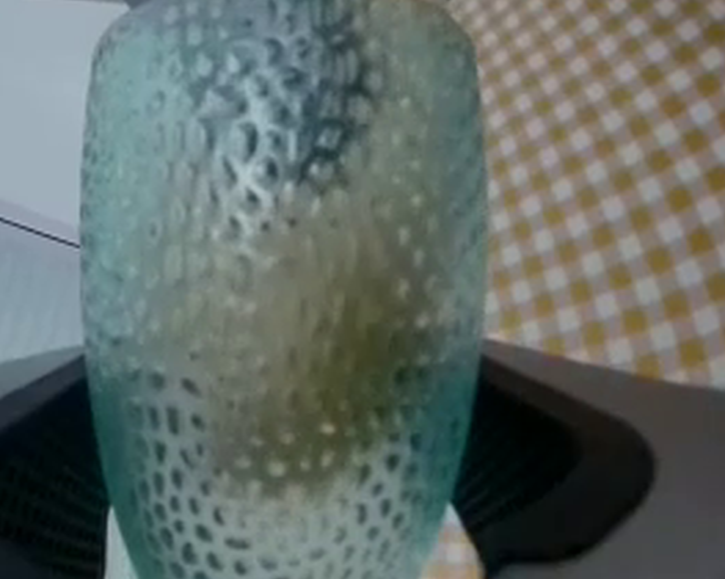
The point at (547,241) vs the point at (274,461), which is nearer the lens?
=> The point at (274,461)
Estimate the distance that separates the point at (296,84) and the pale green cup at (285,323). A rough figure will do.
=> 4 cm
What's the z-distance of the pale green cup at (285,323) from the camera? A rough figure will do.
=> 7 cm
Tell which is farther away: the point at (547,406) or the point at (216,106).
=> The point at (547,406)
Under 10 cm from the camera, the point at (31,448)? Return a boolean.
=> True
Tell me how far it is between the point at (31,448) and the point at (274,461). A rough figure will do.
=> 5 cm
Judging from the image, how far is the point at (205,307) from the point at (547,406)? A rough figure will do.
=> 7 cm
